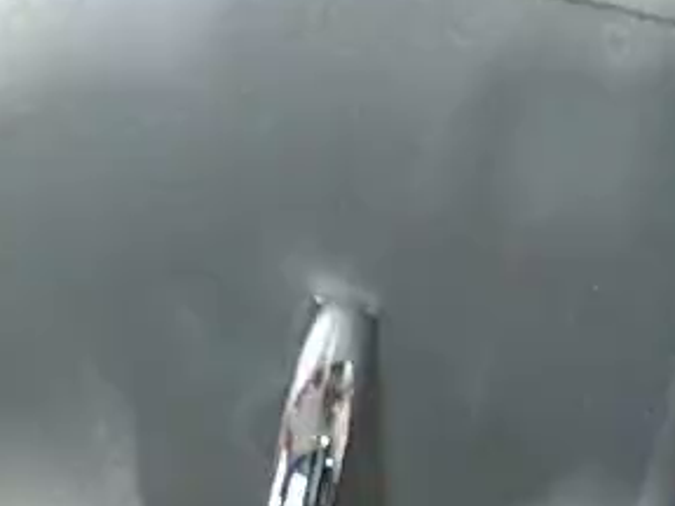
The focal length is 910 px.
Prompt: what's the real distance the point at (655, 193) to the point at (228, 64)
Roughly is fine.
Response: 7 centimetres

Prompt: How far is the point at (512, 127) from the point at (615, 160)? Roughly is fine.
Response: 2 centimetres

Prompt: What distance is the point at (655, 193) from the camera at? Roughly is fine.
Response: 15 centimetres

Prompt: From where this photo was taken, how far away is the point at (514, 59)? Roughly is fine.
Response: 15 centimetres

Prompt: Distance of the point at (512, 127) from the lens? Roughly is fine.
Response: 15 centimetres

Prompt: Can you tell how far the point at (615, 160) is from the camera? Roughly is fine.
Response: 15 centimetres

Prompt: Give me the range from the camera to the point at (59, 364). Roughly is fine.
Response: 15 centimetres

